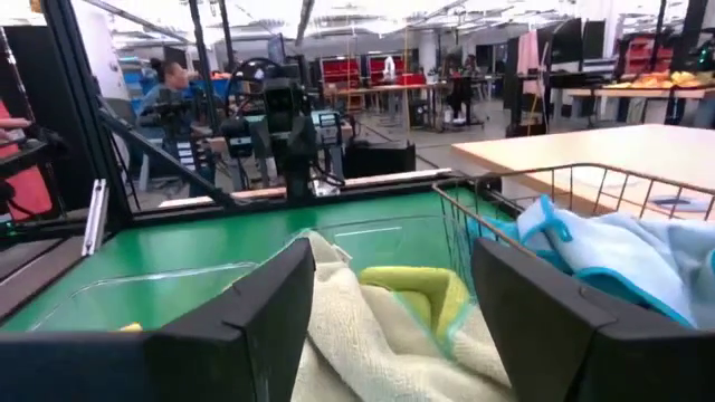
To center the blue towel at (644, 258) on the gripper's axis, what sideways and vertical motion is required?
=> Right: 18.5 centimeters; down: 6.6 centimeters.
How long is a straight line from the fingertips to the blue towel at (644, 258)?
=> Approximately 22.9 centimeters.
